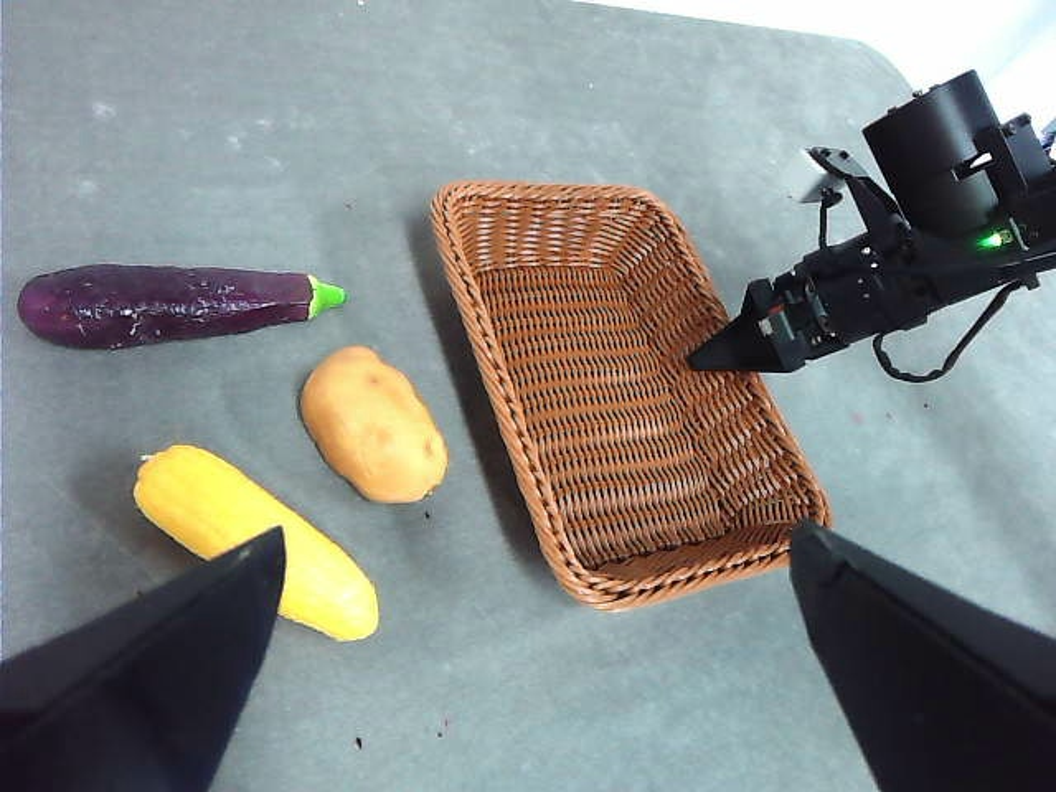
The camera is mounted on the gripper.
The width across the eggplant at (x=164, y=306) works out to 4.0 cm.
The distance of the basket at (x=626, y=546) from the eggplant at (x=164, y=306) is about 29.8 cm.
